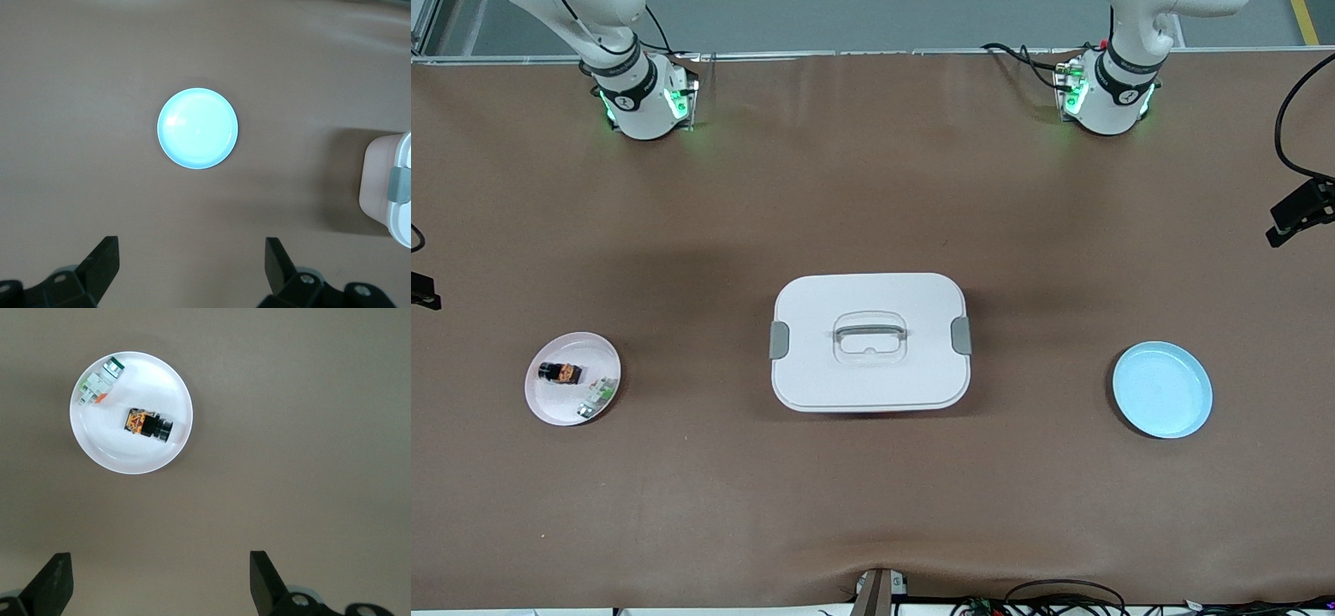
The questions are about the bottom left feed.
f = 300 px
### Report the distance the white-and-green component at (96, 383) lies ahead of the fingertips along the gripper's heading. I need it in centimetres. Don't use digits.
Twenty-eight centimetres.

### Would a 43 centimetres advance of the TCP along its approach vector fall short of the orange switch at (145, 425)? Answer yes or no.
No.

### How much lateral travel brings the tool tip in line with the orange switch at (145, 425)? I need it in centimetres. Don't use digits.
Left four centimetres.

